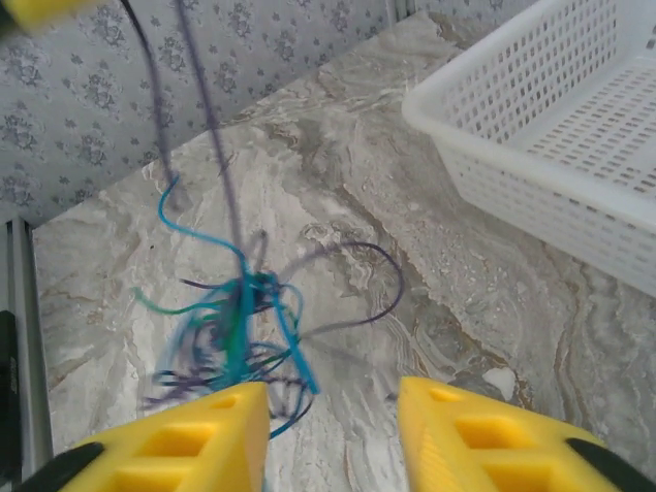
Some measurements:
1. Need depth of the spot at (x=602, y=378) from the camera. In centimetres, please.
I'd estimate 24.3 centimetres.
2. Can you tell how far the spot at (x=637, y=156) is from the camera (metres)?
Looks like 0.341 metres.
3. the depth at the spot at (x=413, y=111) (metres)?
The depth is 0.299 metres.
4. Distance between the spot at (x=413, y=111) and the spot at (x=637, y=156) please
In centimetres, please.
My estimate is 20.8 centimetres.
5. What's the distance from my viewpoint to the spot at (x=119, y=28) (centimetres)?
About 53.1 centimetres from the camera.
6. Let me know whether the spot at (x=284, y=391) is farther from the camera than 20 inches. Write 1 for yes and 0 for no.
0
